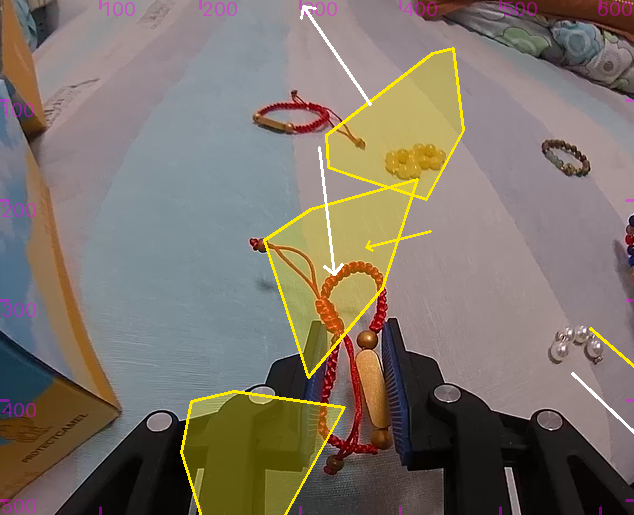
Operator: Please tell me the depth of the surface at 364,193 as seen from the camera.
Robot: 224 millimetres
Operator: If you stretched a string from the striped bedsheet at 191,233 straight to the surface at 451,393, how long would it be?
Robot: 177 millimetres
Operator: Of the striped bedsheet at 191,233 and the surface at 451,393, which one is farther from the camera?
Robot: the striped bedsheet at 191,233
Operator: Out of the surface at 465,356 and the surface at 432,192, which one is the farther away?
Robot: the surface at 432,192
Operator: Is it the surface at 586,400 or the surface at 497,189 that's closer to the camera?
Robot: the surface at 586,400
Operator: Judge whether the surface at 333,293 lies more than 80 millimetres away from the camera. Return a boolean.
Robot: true
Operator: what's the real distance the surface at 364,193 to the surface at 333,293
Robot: 82 millimetres
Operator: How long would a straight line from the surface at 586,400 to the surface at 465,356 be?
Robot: 84 millimetres
